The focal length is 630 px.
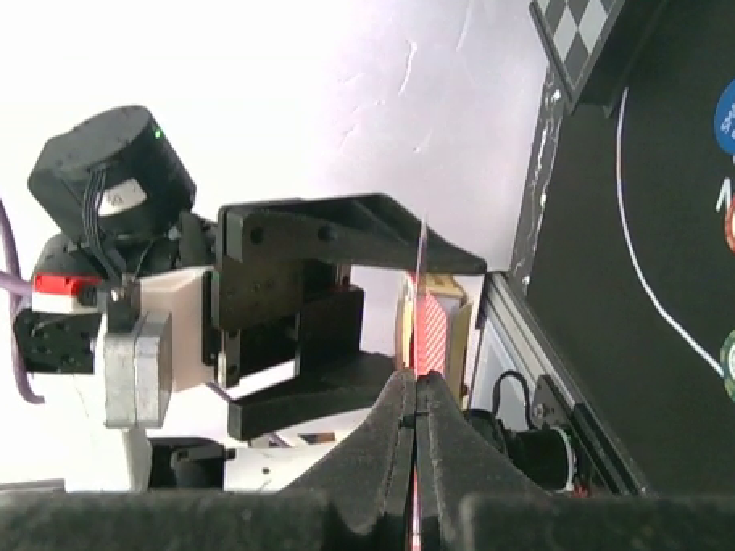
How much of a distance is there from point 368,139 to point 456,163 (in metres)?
0.11

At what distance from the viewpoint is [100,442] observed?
0.46m

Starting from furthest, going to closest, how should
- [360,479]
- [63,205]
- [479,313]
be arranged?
1. [479,313]
2. [63,205]
3. [360,479]

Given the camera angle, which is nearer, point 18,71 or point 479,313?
point 18,71

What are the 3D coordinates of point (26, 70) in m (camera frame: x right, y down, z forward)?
(-0.347, -0.210, 0.682)

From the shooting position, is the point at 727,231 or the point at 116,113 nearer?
the point at 116,113

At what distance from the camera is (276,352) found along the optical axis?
33.2 centimetres

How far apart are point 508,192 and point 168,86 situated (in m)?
0.41

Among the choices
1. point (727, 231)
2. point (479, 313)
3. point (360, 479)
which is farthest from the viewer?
point (479, 313)

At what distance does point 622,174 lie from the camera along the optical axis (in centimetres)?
52.5

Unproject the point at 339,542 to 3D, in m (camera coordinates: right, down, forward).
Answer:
(-0.002, 0.017, 0.039)

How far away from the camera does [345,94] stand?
2.378 ft

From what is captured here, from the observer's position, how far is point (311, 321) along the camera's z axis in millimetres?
333

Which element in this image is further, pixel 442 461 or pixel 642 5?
pixel 642 5

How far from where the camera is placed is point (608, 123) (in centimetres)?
54.9

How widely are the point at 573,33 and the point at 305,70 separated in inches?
11.77

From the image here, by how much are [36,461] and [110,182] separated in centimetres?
74.5

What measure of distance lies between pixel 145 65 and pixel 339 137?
0.710ft

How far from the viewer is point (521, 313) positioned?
758 mm

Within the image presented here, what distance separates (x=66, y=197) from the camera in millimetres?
336

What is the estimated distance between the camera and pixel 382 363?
0.35 metres

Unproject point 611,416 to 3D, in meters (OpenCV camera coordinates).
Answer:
(0.217, 0.125, 0.540)

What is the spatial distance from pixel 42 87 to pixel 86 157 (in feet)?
1.44
